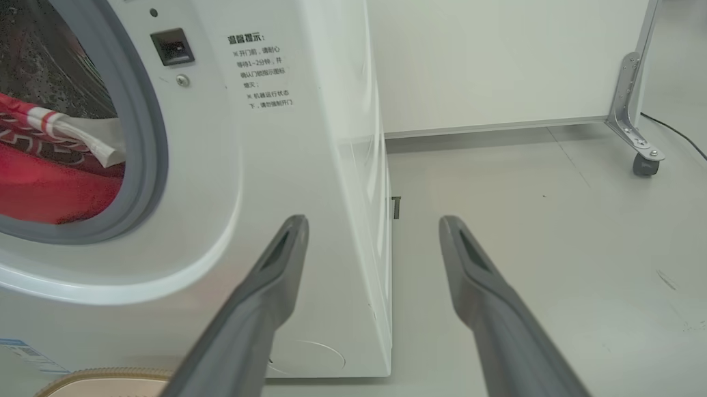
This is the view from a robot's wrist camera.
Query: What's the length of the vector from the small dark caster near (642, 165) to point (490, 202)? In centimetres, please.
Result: 33.8
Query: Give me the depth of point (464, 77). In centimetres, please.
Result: 80.2
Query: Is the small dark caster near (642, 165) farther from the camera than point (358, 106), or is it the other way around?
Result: small dark caster near (642, 165)
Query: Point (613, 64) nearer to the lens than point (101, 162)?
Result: no
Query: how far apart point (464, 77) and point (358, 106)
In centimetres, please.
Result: 54.1
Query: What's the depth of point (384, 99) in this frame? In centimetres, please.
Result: 85.3
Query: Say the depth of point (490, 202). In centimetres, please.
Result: 75.0
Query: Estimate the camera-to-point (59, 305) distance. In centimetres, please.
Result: 38.2
